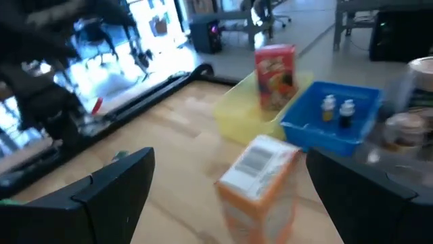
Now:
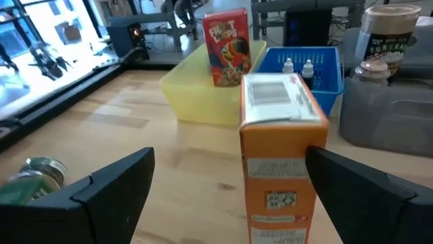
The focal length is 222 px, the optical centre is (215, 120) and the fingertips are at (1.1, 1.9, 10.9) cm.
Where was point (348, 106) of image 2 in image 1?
[368, 156]
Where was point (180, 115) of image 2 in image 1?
[223, 133]
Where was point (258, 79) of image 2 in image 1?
[260, 144]
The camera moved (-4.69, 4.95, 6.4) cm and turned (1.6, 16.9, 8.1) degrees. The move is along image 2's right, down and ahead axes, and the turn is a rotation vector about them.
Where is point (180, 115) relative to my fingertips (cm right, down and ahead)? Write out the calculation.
Same point in image 1: (223, 133)
Lens distortion: small
With the camera's turn undone = (223, 133) rotated by (-1.6, -16.9, -8.1) degrees = (159, 143)
Parallax in y = 143 - 115 = 28 px
Pixels from centre = 143 - 120 = 23 px
Depth = (focal length * move down - pixels from centre * move ahead) / parallax = (222 * 4.95 - 23 * 6.4) / 28 = (1098.9 - 147.2) / 28 = 951.7 / 28 = 34.0 cm
Right of the camera = (x - centre x) * depth / focal length = (180 - 215) * 34.0 / 222 = -5.4 cm
Down from the camera = (y - centre y) * depth / focal length = (115 - 120) * 34.0 / 222 = -0.8 cm
Offset = (right, down, depth) - fingertips = (-5.4, -0.8, 34.0) - (1.1, 1.9, 10.9) = (-6.5, -2.7, 23.1) cm
Between the fingers? no
